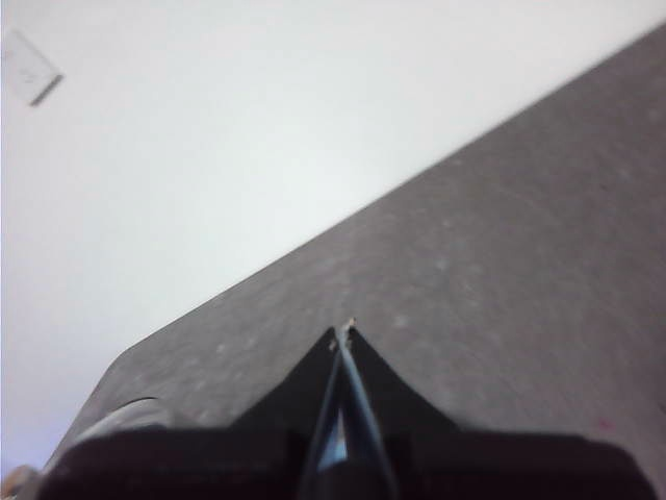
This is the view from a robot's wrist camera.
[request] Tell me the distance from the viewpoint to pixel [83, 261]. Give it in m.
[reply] Pixel [83, 261] sits about 0.955 m away.
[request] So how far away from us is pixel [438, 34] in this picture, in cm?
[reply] The camera is 67.7 cm from pixel [438, 34].
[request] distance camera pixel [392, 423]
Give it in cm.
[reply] I'd say 8.1 cm.
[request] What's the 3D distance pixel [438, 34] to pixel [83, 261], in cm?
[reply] approx 79.2 cm
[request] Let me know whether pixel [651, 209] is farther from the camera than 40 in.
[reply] No.
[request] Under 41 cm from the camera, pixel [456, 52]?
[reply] No.
